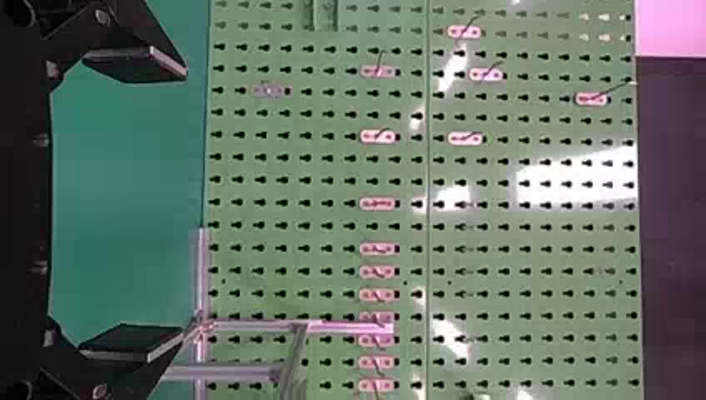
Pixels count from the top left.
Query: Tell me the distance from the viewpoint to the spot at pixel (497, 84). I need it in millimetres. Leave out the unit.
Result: 822
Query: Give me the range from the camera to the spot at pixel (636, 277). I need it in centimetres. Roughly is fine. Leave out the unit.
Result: 82
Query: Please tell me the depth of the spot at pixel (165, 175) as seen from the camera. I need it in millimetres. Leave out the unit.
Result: 625
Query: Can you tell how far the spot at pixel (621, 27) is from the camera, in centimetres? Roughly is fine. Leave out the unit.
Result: 84
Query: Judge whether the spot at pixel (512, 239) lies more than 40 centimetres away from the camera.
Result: yep
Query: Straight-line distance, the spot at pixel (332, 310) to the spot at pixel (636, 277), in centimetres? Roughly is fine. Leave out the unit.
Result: 70
